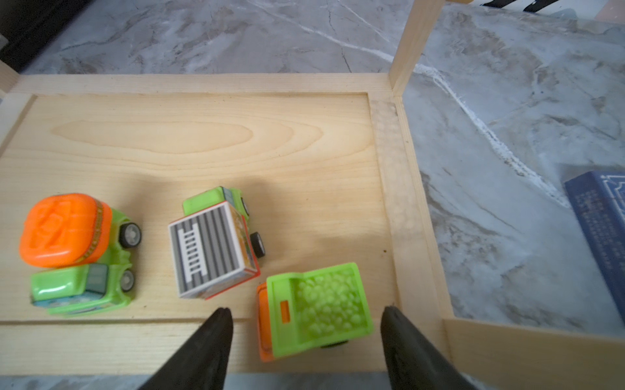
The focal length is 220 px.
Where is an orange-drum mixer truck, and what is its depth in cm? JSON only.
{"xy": [75, 250], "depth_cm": 9.0}
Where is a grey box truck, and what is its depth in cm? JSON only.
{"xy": [213, 246], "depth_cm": 9.1}
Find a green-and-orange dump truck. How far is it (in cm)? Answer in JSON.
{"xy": [314, 311], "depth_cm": 9.4}
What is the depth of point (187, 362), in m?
0.064
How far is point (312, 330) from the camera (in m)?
0.091
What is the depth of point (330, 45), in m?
0.221
